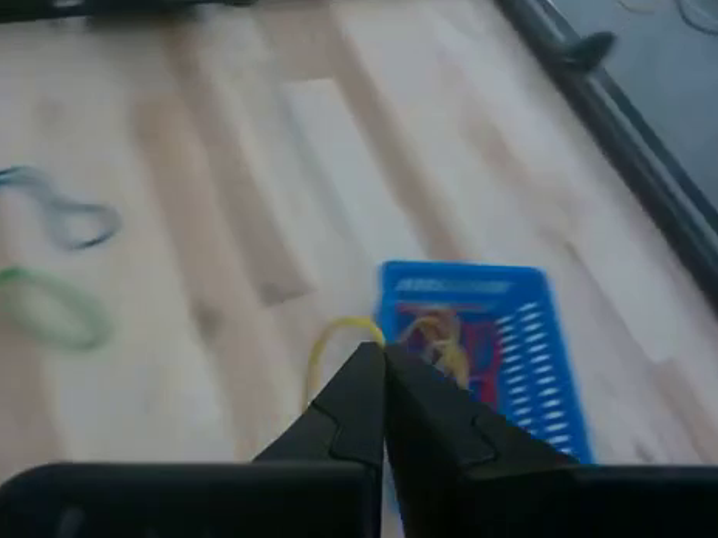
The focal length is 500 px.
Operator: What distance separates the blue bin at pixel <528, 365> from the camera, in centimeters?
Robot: Roughly 33.1 centimeters
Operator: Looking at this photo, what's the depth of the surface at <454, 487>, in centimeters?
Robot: Roughly 6.1 centimeters
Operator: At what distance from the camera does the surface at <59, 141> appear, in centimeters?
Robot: Roughly 34.4 centimeters
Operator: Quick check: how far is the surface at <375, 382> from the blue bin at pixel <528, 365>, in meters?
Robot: Roughly 0.273 meters
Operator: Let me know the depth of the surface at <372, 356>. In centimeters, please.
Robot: Roughly 9.7 centimeters
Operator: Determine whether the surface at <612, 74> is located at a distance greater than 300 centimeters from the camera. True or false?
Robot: False
